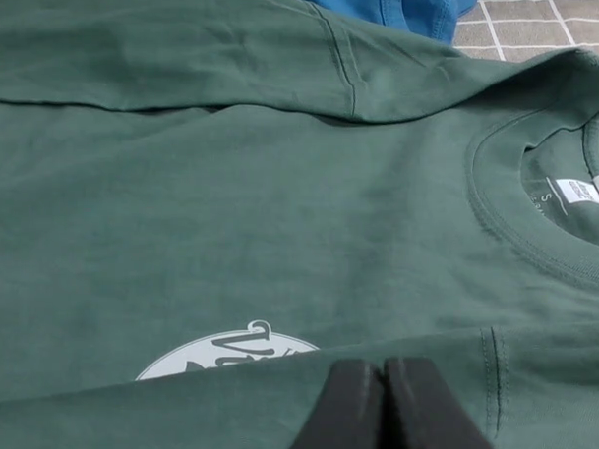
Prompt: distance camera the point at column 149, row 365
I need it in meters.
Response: ~0.338 m

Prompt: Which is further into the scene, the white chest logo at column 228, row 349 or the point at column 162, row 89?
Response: the point at column 162, row 89

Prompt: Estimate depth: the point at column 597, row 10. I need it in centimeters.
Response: ~61.3 cm

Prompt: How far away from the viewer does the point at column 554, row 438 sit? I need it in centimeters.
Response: ~30.4 cm

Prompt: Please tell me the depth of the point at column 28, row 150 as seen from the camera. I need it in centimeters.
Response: ~46.3 cm

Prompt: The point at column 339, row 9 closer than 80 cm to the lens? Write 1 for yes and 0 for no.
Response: 1

